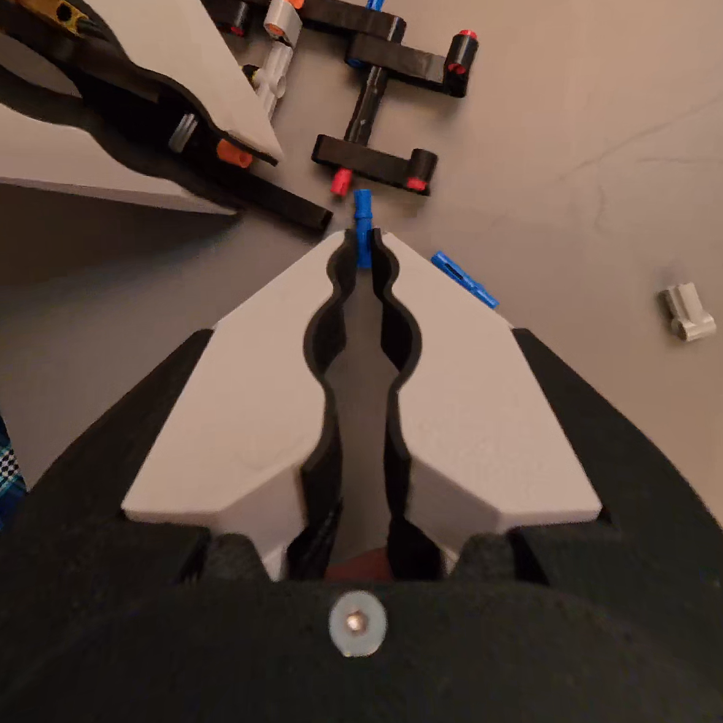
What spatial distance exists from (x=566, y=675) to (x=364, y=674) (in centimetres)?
1.9

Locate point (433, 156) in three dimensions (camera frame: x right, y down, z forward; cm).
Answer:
(2.2, -6.2, 13.9)

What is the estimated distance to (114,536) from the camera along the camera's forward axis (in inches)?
2.56

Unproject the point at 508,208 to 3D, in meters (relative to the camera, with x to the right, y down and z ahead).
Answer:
(0.045, -0.048, 0.146)

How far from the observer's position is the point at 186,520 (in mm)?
67

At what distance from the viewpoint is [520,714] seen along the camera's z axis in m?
0.049

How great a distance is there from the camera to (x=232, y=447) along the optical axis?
75mm

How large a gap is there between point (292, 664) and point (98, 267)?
0.503ft

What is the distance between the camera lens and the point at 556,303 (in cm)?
14.7

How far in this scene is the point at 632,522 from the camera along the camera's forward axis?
6.7cm

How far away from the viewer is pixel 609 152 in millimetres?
140

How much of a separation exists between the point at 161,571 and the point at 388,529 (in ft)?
0.353

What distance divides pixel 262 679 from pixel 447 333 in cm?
6.1

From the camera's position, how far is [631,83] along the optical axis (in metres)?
0.136

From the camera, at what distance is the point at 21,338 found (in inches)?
6.75

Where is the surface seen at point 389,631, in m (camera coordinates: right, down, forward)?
(0.003, 0.026, 0.055)
